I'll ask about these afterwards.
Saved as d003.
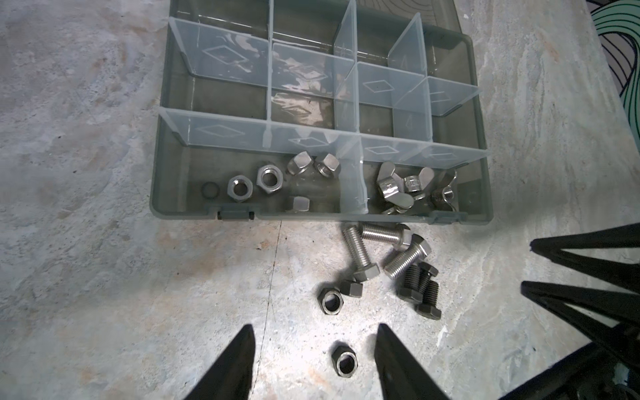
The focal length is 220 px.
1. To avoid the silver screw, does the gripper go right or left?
left
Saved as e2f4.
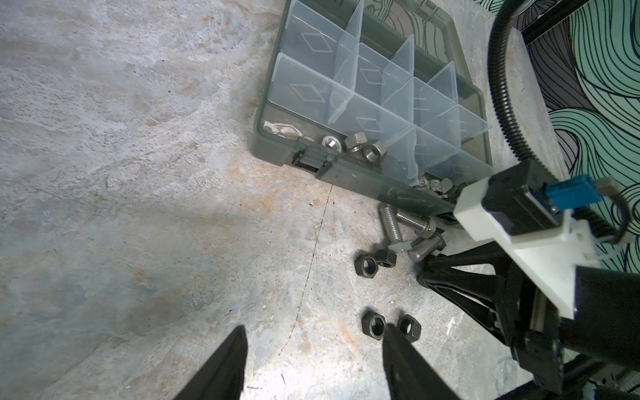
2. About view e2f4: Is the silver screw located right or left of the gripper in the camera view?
right
